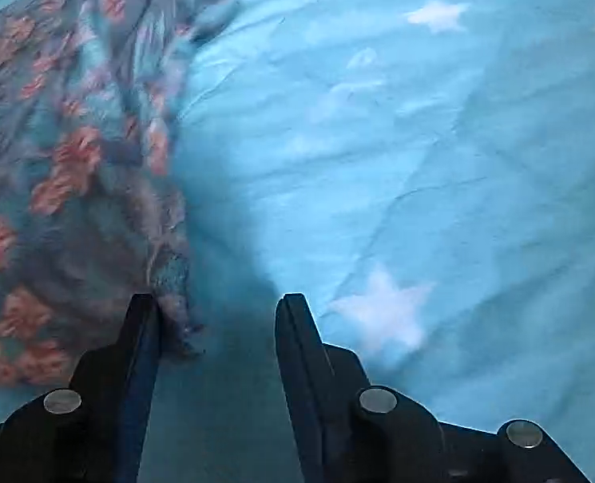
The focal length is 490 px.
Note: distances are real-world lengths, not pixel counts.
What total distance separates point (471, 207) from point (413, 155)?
1.20 inches

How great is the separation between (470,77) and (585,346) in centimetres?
12.0

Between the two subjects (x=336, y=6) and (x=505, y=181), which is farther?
(x=336, y=6)

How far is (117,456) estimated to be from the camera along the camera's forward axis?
0.070 metres

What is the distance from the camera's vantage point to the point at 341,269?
0.538 ft

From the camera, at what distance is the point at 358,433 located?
7.7cm

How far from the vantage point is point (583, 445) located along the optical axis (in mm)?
119

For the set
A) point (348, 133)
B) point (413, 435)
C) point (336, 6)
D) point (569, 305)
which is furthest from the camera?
point (336, 6)

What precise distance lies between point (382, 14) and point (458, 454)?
214 millimetres

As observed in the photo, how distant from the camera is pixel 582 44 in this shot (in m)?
0.196

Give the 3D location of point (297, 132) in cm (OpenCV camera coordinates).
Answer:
(0.0, -4.4, 19.6)

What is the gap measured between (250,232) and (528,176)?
0.104 metres

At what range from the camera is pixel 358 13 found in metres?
0.231

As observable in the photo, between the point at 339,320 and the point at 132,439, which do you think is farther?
the point at 339,320

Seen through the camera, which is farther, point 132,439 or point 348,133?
point 348,133

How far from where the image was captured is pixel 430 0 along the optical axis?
228 mm

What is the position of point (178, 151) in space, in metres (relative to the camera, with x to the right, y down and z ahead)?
(-0.050, -0.038, 0.202)

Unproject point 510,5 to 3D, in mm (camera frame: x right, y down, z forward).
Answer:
(116, -117, 218)

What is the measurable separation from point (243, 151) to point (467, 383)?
0.123 meters

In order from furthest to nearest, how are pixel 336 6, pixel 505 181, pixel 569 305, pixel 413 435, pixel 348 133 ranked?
pixel 336 6, pixel 348 133, pixel 505 181, pixel 569 305, pixel 413 435

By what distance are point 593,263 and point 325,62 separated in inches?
5.66

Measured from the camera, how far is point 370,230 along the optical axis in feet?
0.552

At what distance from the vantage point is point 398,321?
0.495ft
